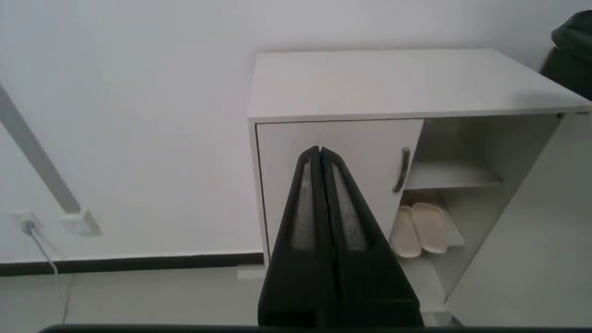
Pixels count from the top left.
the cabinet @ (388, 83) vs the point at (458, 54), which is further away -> the point at (458, 54)
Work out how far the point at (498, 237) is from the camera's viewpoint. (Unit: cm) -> Depth: 58.7 cm.
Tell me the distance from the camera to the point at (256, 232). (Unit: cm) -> Approximately 92.5 cm.
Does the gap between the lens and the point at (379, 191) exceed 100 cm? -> no
